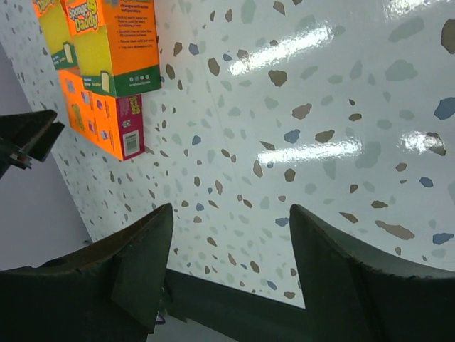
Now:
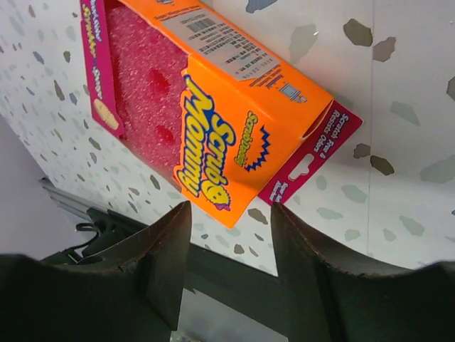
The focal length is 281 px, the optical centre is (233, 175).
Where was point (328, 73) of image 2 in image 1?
[221, 167]
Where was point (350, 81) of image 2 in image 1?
[228, 169]
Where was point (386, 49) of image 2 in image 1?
[234, 158]
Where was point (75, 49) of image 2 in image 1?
hidden
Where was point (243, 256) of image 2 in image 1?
[210, 274]
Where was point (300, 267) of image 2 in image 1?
on the gripper
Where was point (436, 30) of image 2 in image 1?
[243, 153]
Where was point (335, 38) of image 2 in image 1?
[219, 154]
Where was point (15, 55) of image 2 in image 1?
[91, 158]
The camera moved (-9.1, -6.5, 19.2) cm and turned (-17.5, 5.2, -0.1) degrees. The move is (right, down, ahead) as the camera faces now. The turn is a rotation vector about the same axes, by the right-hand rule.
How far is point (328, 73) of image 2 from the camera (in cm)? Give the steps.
Same point in image 1: (221, 167)
Lens distortion: small
Without the rotation = (221, 167) rotated by (17.5, -5.2, 0.1) degrees = (194, 77)
Shift in x = 194 - 328 = -134 px
Pixels from centre = 194 - 233 = -39 px
Depth = (focal length * move right - pixels from centre * move ahead) / shift = (281 * (-9.1) - (-39) * 19.2) / (-134) = (-2557.1 - (-748.8)) / (-134) = -1808.3 / (-134) = 13.5 cm
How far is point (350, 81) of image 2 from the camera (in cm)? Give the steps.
Same point in image 1: (228, 169)
Lens distortion: small
Without the rotation = (228, 169) rotated by (17.5, -5.2, 0.1) degrees = (201, 79)
Shift in x = 201 - 350 = -149 px
Pixels from centre = 201 - 233 = -32 px
Depth = (focal length * move right - pixels from centre * move ahead) / shift = (281 * (-9.1) - (-32) * 19.2) / (-149) = (-2557.1 - (-614.4)) / (-149) = -1942.7 / (-149) = 13.0 cm
